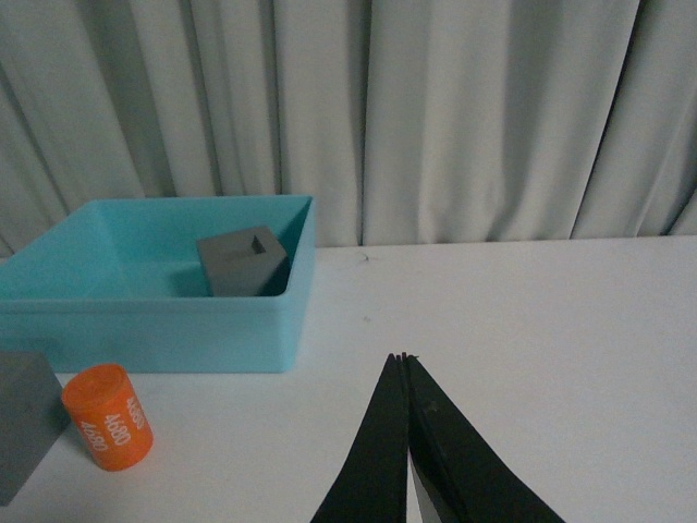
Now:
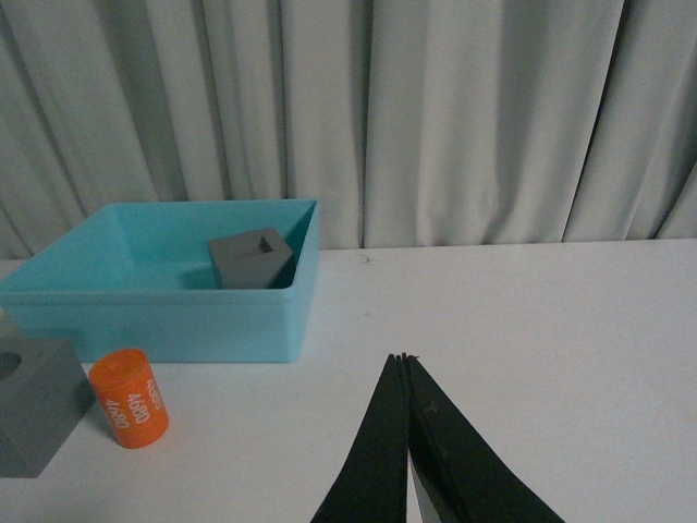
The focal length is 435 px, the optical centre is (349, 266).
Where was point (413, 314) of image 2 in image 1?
[415, 318]
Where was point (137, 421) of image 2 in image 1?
[117, 442]
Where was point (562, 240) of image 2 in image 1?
[571, 236]
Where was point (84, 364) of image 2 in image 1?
[61, 375]
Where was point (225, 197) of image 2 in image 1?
[216, 192]
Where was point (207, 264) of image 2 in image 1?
[196, 263]
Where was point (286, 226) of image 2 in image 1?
[280, 224]
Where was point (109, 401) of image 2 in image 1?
[84, 423]
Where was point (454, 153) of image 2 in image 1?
[458, 145]
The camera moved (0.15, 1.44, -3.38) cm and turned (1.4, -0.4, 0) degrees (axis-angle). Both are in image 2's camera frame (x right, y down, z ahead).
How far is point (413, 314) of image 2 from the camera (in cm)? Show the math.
Match in image 1: (415, 318)
Lens distortion: small
With the camera's turn undone = (415, 318) rotated by (-1.4, 0.4, 0) degrees = (418, 329)
Parallax in y = 329 - 314 = 15 px
Pixels from centre = 329 - 266 = 63 px
Depth = (focal length × move down - pixels from centre × move ahead) / parallax = (435 × 1.44 - 63 × (-3.38)) / 15 = (626.4 - (-212.94)) / 15 = 839.34 / 15 = 56.0 cm
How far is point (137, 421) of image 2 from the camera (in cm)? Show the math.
Match in image 1: (117, 442)
Lens distortion: small
With the camera's turn undone = (117, 442) rotated by (-1.4, 0.4, 0) degrees = (119, 454)
Parallax in y = 454 - 421 = 33 px
Pixels from centre = 454 - 266 = 188 px
Depth = (focal length × move down - pixels from centre × move ahead) / parallax = (435 × 1.44 - 188 × (-3.38)) / 33 = (626.4 - (-635.44)) / 33 = 1261.84 / 33 = 38.2 cm
